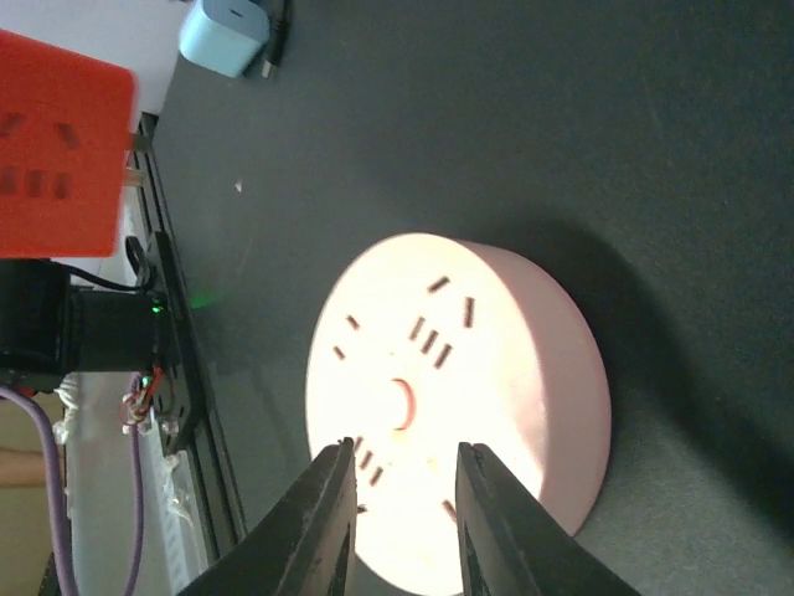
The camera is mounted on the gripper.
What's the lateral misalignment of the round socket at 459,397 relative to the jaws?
It's 1.4 centimetres to the right.
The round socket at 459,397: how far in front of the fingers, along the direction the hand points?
2.9 centimetres from the fingertips.
